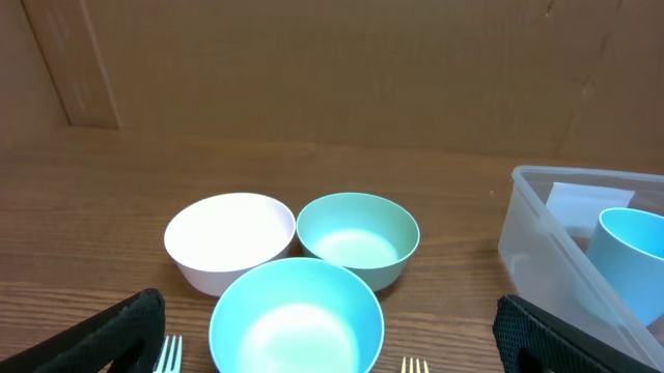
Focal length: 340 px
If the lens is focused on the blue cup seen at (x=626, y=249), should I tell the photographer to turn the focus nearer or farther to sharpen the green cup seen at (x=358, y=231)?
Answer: Farther
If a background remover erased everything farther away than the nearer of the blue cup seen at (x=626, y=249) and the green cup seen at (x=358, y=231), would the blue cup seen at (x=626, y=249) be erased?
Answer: No
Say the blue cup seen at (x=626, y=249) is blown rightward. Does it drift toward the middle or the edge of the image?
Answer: The edge
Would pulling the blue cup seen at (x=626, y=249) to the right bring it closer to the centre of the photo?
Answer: No
